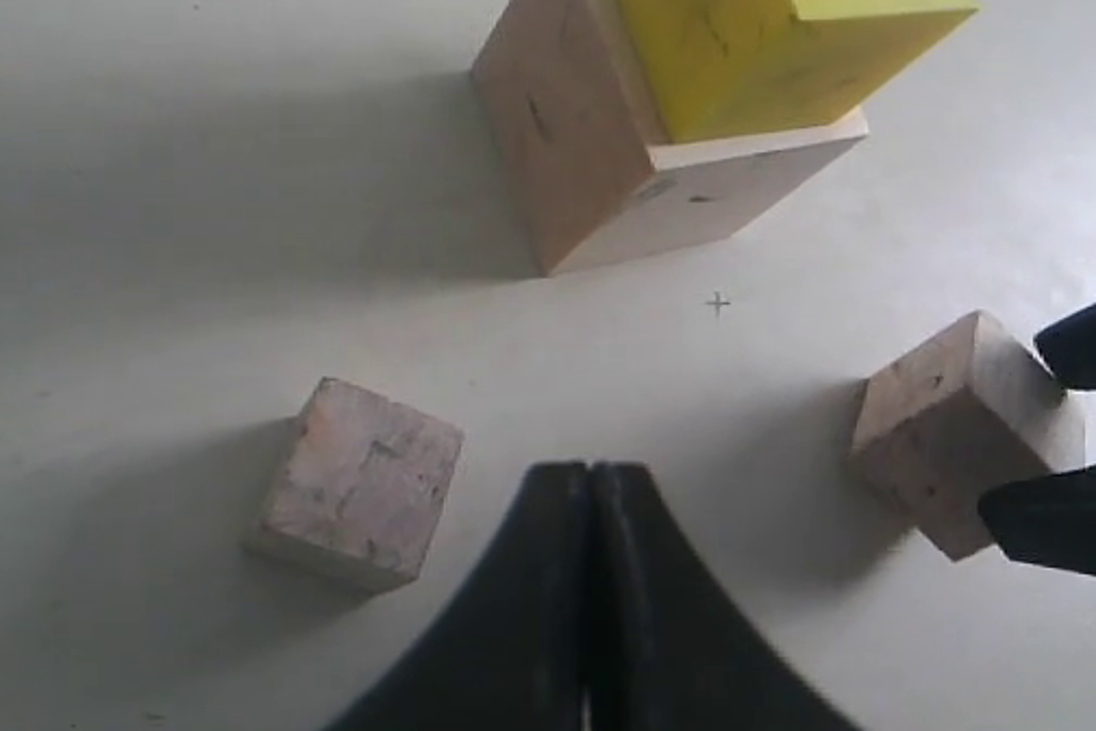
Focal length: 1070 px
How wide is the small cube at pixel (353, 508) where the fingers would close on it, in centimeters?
3.9
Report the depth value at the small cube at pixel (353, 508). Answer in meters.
0.255
